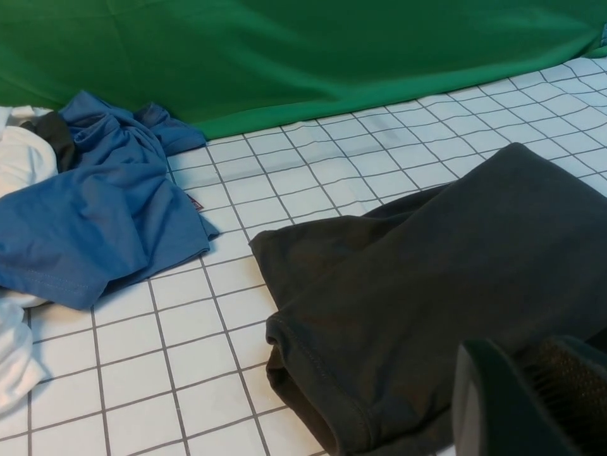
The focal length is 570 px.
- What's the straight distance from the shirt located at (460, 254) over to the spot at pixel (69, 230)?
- roughly 31.5 centimeters
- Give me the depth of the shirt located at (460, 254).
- roughly 43.3 centimeters
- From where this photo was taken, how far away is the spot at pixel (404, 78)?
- roughly 74.4 centimeters
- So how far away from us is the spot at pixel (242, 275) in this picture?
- roughly 49.3 centimeters
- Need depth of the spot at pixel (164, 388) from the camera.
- roughly 40.4 centimeters
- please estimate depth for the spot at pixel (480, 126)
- roughly 69.6 centimeters
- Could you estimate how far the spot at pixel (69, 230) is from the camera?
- roughly 47.3 centimeters
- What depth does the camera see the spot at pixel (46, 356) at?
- roughly 42.7 centimeters
